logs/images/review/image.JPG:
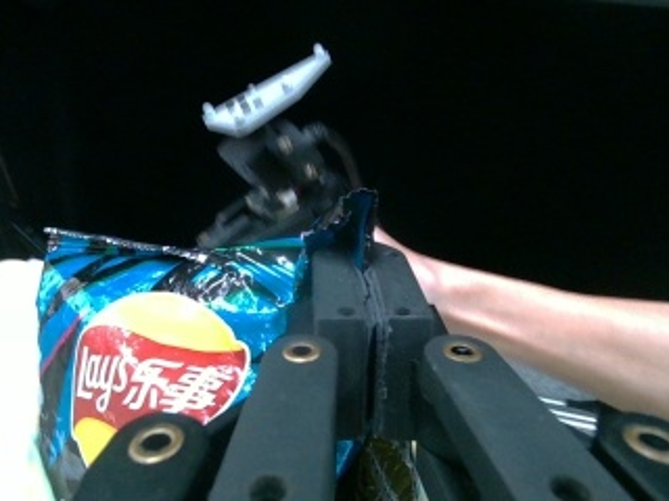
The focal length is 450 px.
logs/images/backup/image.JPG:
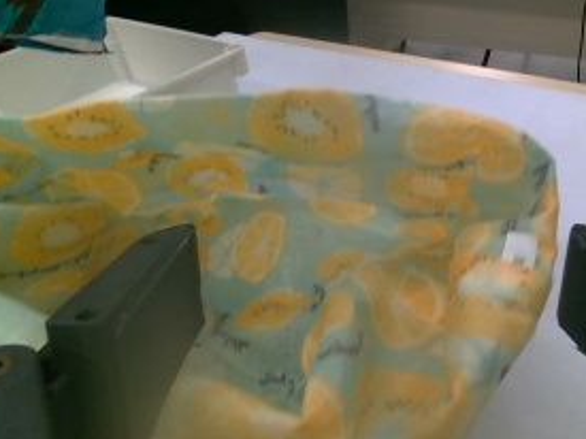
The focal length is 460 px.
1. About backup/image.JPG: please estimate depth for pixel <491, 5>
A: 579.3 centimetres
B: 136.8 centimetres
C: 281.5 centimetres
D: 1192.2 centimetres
B
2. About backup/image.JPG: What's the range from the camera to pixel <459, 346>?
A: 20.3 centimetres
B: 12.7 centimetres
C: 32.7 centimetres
B
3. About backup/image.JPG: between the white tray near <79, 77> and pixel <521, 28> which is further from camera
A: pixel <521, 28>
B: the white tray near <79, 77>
A
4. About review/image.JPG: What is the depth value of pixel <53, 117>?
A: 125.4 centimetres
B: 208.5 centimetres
A
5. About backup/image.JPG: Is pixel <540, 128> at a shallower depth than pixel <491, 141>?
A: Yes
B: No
B
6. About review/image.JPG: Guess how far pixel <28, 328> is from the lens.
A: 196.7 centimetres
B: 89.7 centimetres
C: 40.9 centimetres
C
